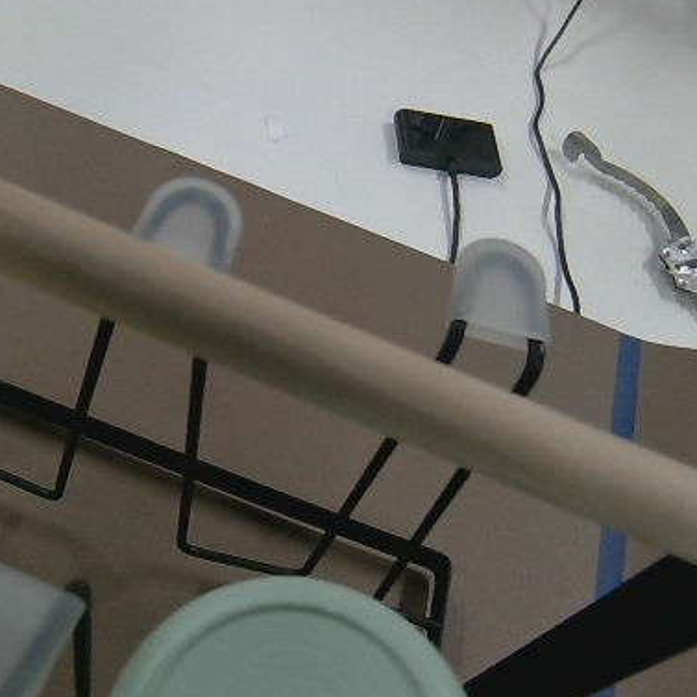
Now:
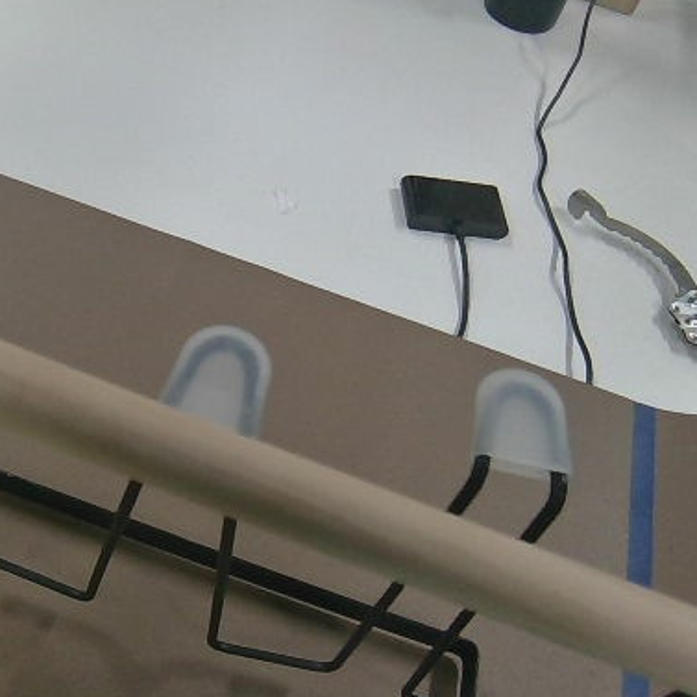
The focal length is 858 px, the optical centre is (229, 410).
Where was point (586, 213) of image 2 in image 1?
[582, 155]
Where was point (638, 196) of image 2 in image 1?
[635, 142]
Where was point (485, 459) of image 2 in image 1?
[461, 324]
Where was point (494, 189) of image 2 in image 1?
[489, 127]
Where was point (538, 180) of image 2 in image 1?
[535, 121]
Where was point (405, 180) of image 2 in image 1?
[399, 114]
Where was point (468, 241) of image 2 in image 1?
[461, 178]
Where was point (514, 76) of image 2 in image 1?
[515, 16]
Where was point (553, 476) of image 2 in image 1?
[531, 344]
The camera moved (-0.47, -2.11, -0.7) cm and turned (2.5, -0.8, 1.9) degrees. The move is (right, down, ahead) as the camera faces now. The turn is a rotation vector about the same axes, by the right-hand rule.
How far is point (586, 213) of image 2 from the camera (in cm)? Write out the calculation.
Match in image 1: (582, 155)
Lens distortion: small
Corrected for the turn = (582, 155) rotated by (-2.5, 0.8, -1.9) degrees = (584, 182)
Disparity in y = 182 − 213 = -31 px
Pixels from centre = 182 − 410 = -228 px
Depth = (focal length × move down − pixels from centre × move ahead) / disparity = (858 × (-2.11) − (-228) × (-0.7)) / (-31) = (-1810.38 − 159.6) / (-31) = -1969.98 / (-31) = 63.5 cm
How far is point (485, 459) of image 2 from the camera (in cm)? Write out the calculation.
Match in image 1: (461, 324)
Lens distortion: small
Corrected for the turn = (461, 324) rotated by (-2.5, 0.8, -1.9) degrees = (471, 354)
Disparity in y = 354 − 459 = -105 px
Pixels from centre = 354 − 410 = -56 px
Depth = (focal length × move down − pixels from centre × move ahead) / disparity = (858 × (-2.11) − (-56) × (-0.7)) / (-105) = (-1810.38 − 39.2) / (-105) = -1849.58 / (-105) = 17.6 cm
